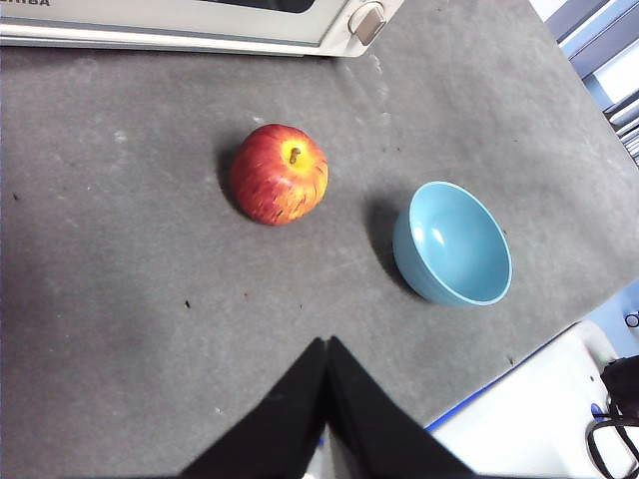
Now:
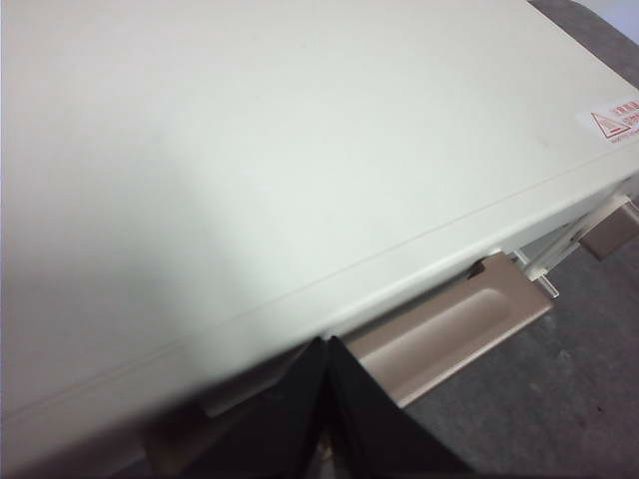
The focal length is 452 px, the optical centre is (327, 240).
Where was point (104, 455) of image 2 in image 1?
out of view
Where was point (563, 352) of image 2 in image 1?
[386, 113]
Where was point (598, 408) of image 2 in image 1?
[397, 148]
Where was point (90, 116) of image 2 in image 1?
out of view
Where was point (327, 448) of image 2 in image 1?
on the gripper
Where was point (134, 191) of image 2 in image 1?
out of view
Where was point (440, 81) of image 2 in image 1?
out of view
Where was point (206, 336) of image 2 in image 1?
out of view
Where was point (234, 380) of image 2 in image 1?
out of view
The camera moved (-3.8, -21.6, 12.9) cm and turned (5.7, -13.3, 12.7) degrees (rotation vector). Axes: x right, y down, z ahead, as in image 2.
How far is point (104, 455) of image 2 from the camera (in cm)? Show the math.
In image 1: out of view, so can't triangulate
Depth by eye: about 11.1 cm
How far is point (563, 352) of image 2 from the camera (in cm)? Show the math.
In image 1: (386, 113)
Lens distortion: small
With the camera's turn undone = (386, 113) rotated by (-5.7, 13.3, -12.7) degrees = (468, 133)
Disparity in y = 133 - 352 = -219 px
Pixels from centre = 133 - 240 = -107 px
Depth = (focal length * move down - pixels from centre * move ahead) / disparity = (452 * (-21.6) - (-107) * 12.9) / (-219) = (-9763.2 - (-1380.3)) / (-219) = -8382.9 / (-219) = 38.3 cm
